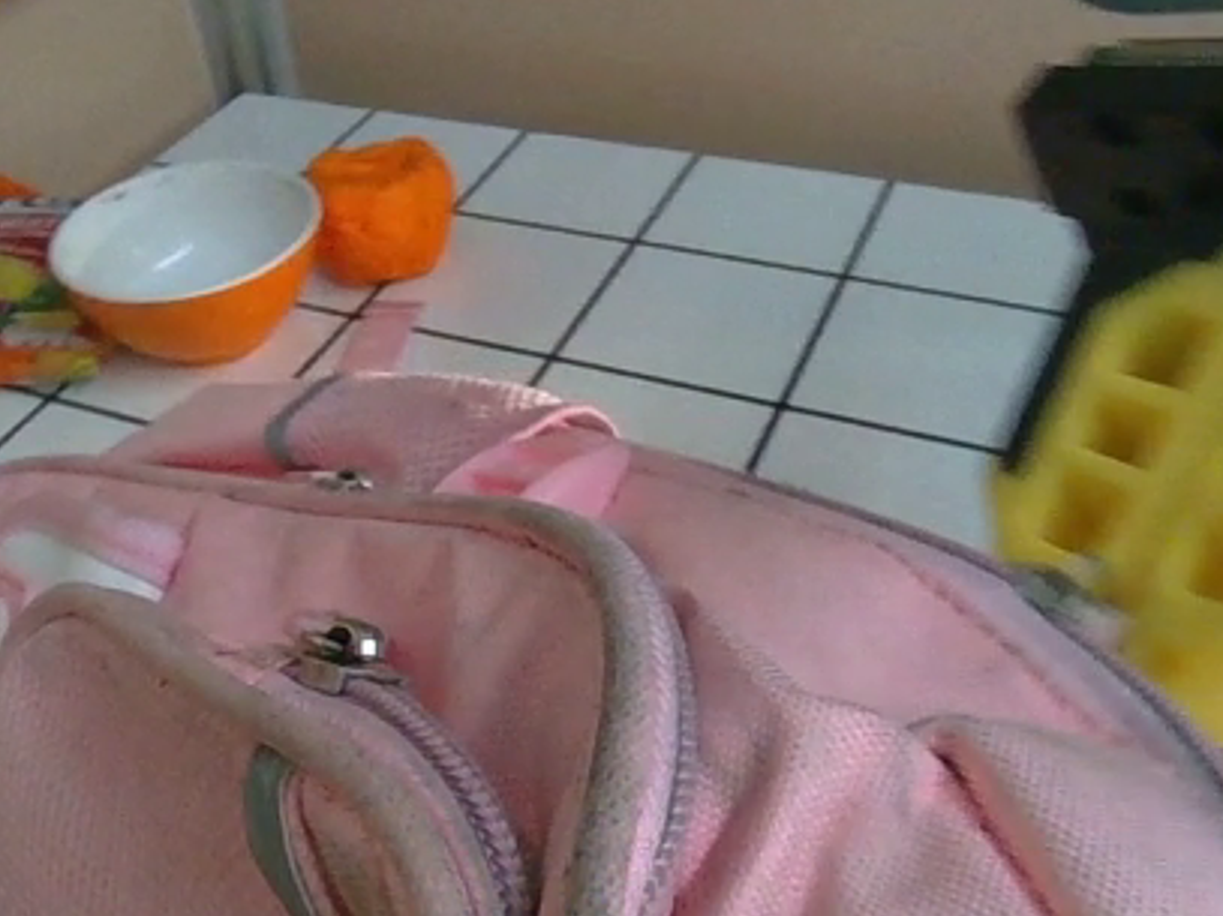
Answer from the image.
> Can I get the width of the orange-and-white bowl, in inches?
Approximately 4.5 in.
> closest to cam between the orange-and-white bowl and the bag @ (419, 659)?
The bag.
> What is the Euclidean distance between the orange-and-white bowl @ (184, 259) and the bag @ (419, 659), in inches?
Approximately 18.4 in.
